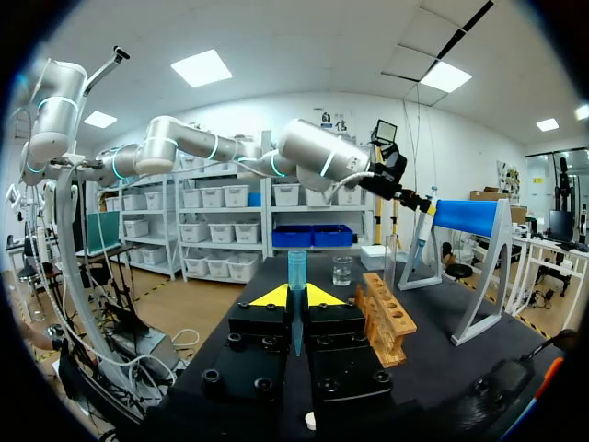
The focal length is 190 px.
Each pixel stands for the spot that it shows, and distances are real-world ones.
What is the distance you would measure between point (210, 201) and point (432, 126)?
135.65 inches

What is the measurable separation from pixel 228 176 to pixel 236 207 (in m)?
0.588

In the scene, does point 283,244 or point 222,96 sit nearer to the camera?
point 283,244

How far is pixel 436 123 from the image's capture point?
2341 millimetres

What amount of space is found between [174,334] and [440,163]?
391.2 cm

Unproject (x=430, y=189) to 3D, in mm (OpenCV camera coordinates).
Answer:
(1983, -400, 2423)

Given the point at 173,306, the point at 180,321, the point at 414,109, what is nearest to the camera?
the point at 180,321

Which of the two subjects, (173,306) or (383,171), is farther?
(173,306)

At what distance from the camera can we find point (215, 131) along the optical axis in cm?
253.8

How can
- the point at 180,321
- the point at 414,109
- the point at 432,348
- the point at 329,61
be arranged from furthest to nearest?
the point at 414,109, the point at 329,61, the point at 180,321, the point at 432,348

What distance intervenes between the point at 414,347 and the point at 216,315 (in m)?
1.738

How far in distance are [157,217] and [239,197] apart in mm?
1845

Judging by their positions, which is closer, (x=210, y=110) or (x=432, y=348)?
(x=432, y=348)

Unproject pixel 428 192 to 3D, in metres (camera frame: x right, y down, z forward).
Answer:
(1.944, -0.342, 2.429)

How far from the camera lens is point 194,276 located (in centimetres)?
215.3

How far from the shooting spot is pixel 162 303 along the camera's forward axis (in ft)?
5.057

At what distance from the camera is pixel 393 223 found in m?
2.032

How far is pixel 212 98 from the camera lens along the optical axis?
7.730 feet

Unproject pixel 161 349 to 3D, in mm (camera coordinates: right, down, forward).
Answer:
(-712, 695, 634)

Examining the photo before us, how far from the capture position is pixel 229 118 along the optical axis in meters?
2.511

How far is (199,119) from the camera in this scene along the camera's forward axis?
2538 millimetres

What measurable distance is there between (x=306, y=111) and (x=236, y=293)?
98.53 inches

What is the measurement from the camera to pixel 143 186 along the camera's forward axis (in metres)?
2.567
